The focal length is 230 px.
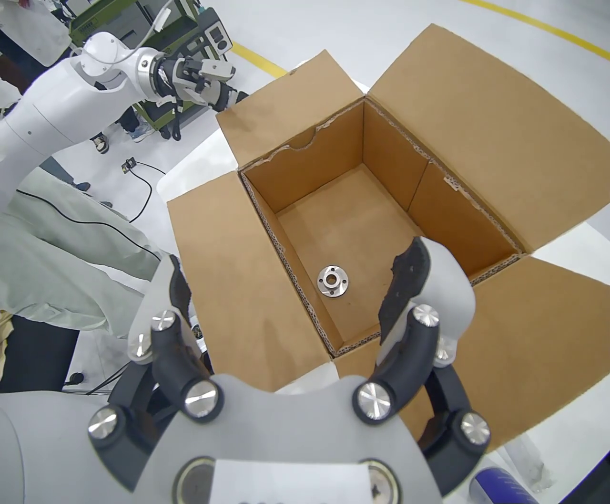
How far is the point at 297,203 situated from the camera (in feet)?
1.58

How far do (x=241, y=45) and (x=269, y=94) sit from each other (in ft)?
6.91

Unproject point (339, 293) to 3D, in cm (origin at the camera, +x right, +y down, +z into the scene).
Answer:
(7.4, 8.4, 39.5)

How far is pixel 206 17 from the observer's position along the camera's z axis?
33.6 centimetres

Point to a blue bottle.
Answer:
(500,482)

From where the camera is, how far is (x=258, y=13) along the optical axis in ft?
6.53

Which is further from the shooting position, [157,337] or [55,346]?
[55,346]

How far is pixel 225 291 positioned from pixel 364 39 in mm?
2096

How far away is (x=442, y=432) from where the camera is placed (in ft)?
0.21

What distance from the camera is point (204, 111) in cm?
170.2

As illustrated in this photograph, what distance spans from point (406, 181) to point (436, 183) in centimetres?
6.7

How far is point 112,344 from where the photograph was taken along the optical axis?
1168 mm

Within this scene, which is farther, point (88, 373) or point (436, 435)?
point (88, 373)

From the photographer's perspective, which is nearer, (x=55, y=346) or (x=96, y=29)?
(x=55, y=346)

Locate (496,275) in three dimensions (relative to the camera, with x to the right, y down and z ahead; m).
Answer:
(0.201, 0.030, 0.215)

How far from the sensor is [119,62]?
0.32m

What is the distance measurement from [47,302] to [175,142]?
4.770 feet

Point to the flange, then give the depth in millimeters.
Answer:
(333, 281), 412 millimeters

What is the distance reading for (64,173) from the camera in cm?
178.0
